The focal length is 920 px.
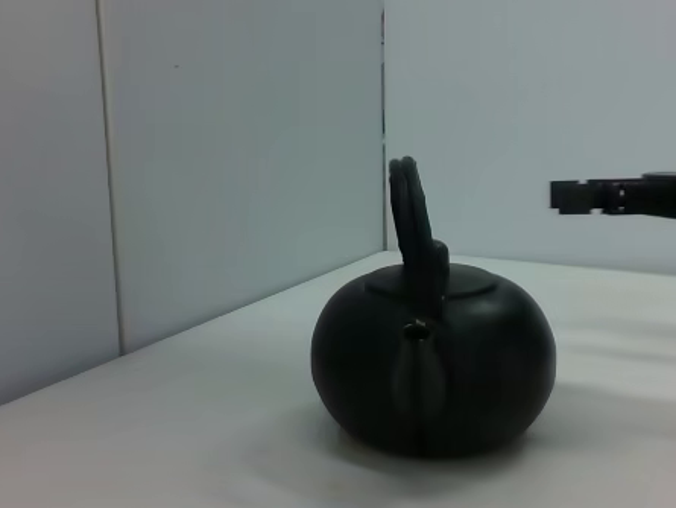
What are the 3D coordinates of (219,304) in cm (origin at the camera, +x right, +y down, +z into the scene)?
(-10.1, 4.4, 78.3)

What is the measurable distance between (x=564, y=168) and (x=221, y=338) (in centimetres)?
39.8

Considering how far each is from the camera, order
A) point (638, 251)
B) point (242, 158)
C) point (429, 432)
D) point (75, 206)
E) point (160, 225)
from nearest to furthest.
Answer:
point (429, 432) → point (75, 206) → point (160, 225) → point (242, 158) → point (638, 251)

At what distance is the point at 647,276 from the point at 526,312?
0.434m

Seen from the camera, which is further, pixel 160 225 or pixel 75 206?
pixel 160 225

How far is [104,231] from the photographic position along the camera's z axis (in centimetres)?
65.5

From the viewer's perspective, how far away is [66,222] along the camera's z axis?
0.623 m

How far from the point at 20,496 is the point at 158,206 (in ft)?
0.937

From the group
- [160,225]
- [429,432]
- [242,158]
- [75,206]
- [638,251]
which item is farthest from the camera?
[638,251]

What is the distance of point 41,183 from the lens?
0.600 meters

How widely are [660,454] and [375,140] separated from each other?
1.807 feet

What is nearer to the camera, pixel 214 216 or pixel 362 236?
pixel 214 216

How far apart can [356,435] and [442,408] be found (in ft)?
0.210

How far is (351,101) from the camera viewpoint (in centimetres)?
93.6

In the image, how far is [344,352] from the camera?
1.535 feet

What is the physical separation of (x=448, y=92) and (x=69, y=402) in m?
0.536

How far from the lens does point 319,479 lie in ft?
1.570

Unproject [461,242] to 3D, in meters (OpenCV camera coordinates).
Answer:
(0.131, -0.012, 0.998)

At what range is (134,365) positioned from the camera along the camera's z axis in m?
0.664

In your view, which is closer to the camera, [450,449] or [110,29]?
[450,449]

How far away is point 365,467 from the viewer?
0.492 m

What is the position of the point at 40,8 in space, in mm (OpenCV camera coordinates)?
(-190, -157, 582)

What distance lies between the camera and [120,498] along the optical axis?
1.517 ft
